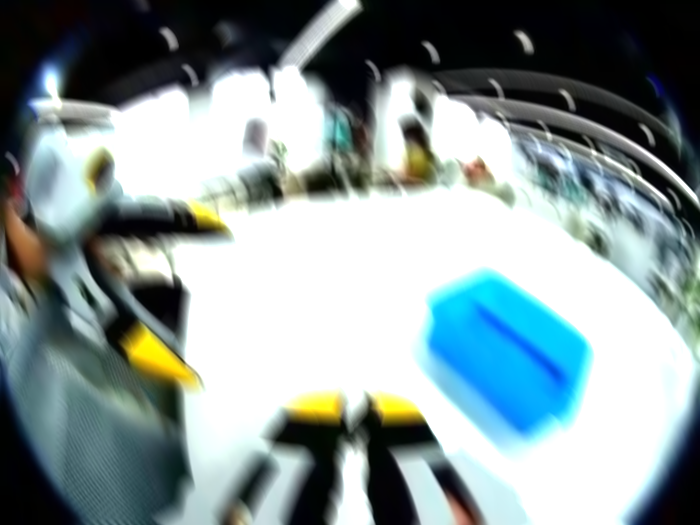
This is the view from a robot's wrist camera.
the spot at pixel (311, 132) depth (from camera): 375.8cm
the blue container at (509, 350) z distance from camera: 20.6cm
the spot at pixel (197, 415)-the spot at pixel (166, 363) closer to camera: the spot at pixel (166, 363)
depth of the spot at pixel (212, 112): 267.3cm
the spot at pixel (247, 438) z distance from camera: 13.4cm
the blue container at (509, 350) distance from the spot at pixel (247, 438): 26.8cm
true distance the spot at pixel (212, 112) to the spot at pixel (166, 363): 458.9cm
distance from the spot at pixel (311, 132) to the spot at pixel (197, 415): 471.1cm
